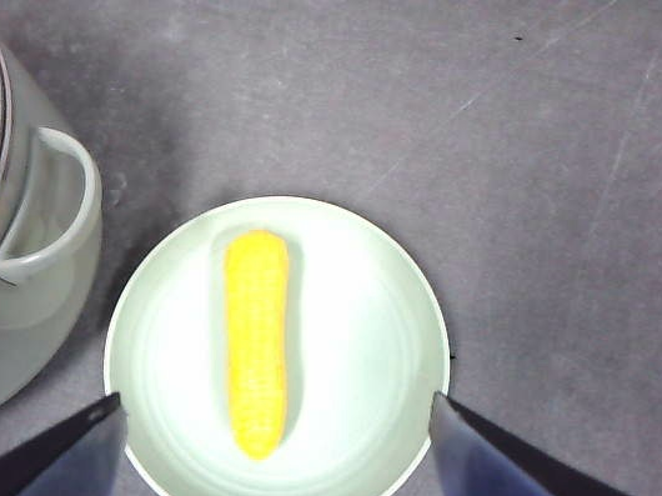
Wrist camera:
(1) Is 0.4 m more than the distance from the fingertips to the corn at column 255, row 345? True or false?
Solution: True.
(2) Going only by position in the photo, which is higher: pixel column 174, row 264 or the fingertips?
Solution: Pixel column 174, row 264 is higher in the photo.
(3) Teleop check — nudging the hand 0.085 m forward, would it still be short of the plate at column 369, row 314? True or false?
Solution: True.
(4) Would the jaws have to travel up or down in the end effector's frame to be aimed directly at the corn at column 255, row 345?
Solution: In gripper coordinates, pointing straight at the corn at column 255, row 345 requires the gripper to move down.
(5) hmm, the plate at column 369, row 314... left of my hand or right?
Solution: My answer: right.
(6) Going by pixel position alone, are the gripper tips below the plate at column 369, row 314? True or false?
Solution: True.
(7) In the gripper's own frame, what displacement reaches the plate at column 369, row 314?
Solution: It's 0.058 m right, 0.065 m down and 0.210 m forward in the gripper's frame.
